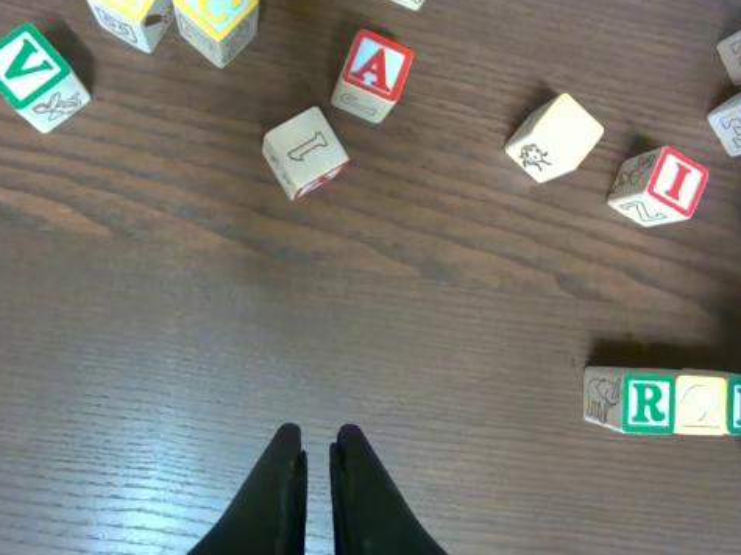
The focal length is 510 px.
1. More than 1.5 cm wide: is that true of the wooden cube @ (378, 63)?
yes
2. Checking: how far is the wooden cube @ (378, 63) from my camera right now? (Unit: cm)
24.3
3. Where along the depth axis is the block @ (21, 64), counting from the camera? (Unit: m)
0.219
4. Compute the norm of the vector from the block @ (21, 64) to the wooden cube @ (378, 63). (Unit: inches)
6.3
